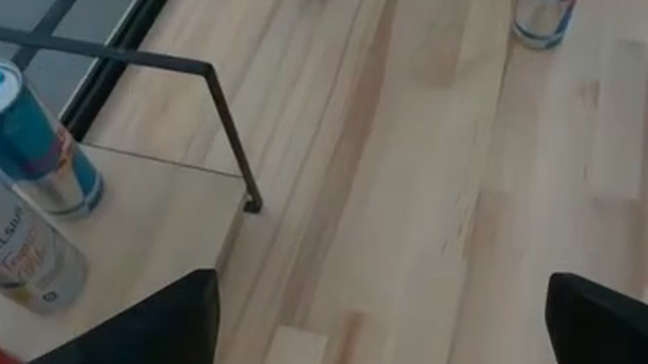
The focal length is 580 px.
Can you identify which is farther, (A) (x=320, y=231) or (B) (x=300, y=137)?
(B) (x=300, y=137)

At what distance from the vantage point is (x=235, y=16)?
2.144 ft

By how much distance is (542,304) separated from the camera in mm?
447

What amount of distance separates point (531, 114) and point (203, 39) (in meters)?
0.355

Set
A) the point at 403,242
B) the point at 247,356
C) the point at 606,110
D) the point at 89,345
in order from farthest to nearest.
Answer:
the point at 606,110, the point at 403,242, the point at 247,356, the point at 89,345

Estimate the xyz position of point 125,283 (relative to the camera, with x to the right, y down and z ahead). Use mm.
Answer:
(-152, 78, 443)

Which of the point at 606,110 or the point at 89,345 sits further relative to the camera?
the point at 606,110

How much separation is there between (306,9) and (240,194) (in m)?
0.272

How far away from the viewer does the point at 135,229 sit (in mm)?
467

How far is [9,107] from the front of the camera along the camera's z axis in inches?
14.64

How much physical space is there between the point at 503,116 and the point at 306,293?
0.833ft

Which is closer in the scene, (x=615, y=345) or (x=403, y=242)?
(x=615, y=345)

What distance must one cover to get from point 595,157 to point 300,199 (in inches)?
10.65

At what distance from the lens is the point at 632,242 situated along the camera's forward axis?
0.466 metres

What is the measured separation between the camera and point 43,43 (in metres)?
0.392

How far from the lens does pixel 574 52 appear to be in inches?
22.84

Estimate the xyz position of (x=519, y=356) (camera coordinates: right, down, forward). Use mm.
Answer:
(149, 133, 428)

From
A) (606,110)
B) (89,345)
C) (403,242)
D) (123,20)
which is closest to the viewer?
(89,345)

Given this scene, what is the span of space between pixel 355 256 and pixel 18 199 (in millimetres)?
254

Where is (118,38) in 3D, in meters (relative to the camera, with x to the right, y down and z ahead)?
(-0.219, -0.153, 0.627)

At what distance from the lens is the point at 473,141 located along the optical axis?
535 mm

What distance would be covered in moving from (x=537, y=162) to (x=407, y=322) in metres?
0.193

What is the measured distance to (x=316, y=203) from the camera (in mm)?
516
